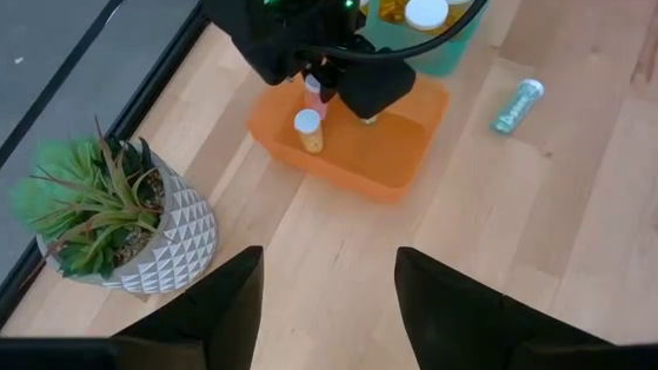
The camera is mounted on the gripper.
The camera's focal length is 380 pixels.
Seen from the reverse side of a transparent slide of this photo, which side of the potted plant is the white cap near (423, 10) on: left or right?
left
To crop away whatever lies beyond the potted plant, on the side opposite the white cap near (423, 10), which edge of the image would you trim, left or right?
left
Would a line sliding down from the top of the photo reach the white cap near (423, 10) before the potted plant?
yes
